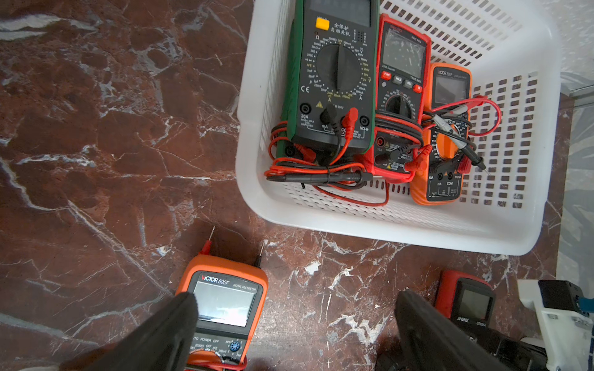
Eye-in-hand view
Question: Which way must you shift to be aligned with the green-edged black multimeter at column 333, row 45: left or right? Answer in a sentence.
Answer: To center on the green-edged black multimeter at column 333, row 45, the arm must translate right.

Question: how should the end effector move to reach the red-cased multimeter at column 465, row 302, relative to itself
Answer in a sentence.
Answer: Your fingertips get to the red-cased multimeter at column 465, row 302 if you move the hand 25.4 cm to the right, 20.0 cm down and 14.1 cm forward.

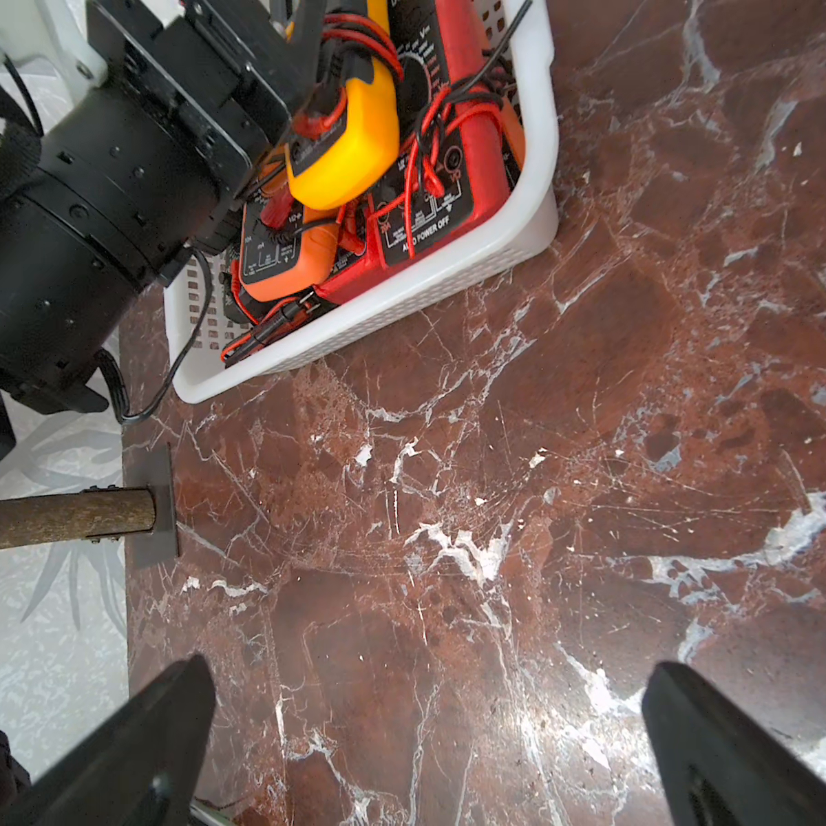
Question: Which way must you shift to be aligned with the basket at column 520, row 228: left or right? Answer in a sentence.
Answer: To center on the basket at column 520, row 228, the arm must translate right.

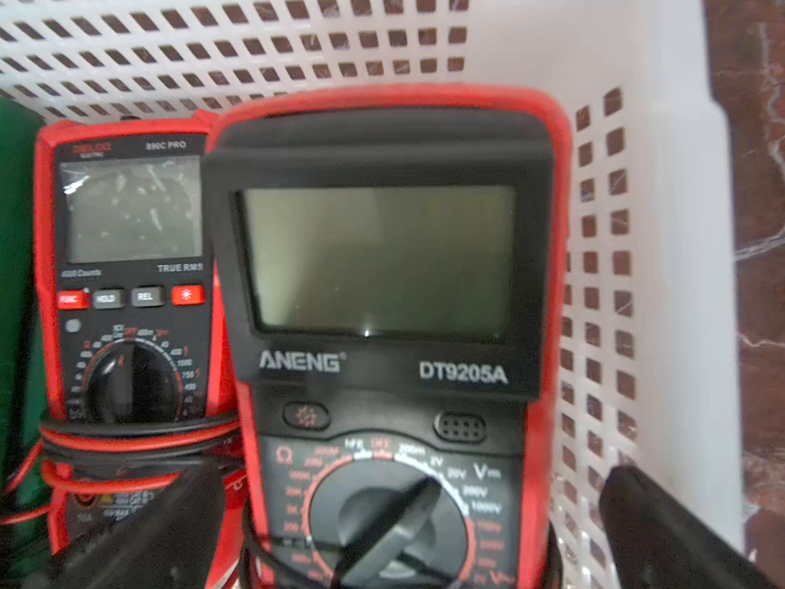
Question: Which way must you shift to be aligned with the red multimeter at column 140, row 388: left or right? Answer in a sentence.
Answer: To center on the red multimeter at column 140, row 388, the arm must translate left.

